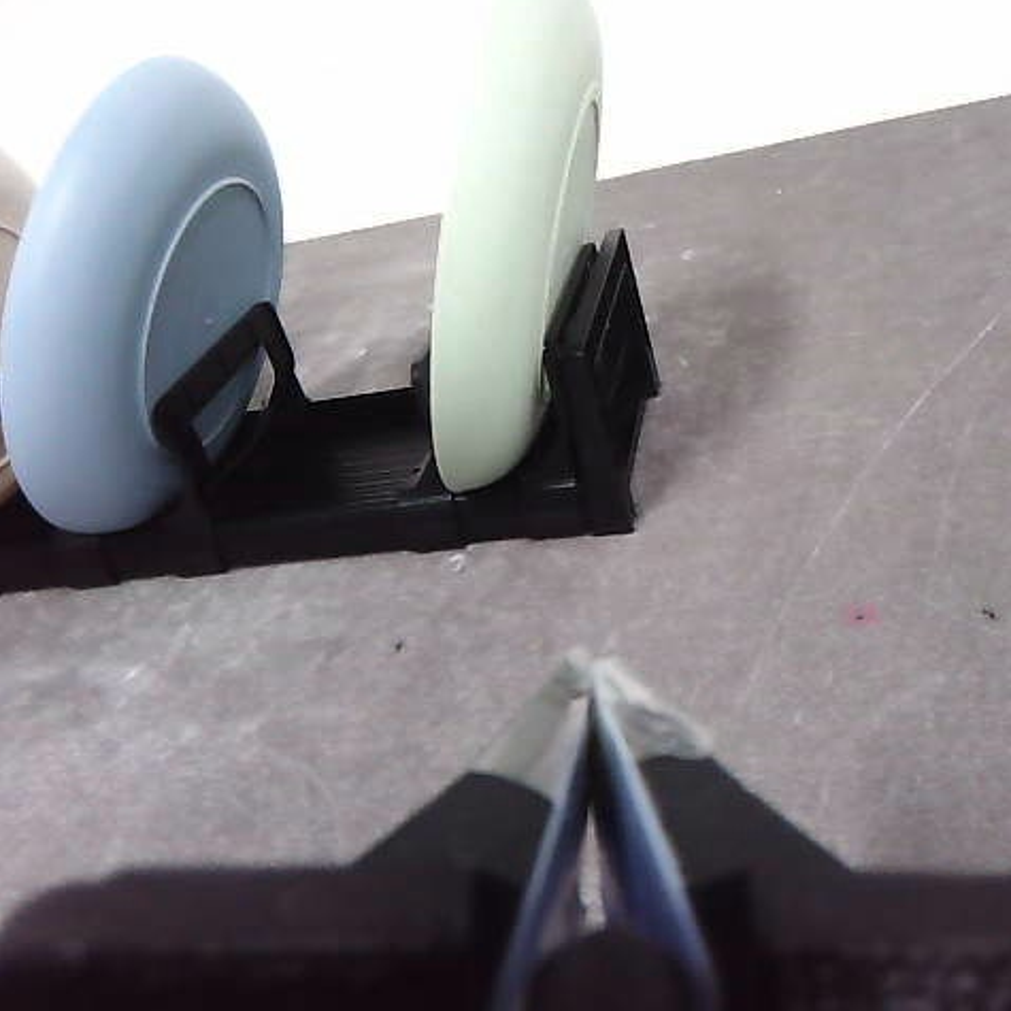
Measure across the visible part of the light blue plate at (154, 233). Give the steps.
Real size ≈ 17.7 cm
Opposite edges: (28, 498), (234, 94)
Size in pixels = √((234 - 28)² + (498 - 94)²) = 453 px
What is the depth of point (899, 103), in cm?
70.5
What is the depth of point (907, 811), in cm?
24.1
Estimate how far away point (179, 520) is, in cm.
40.2
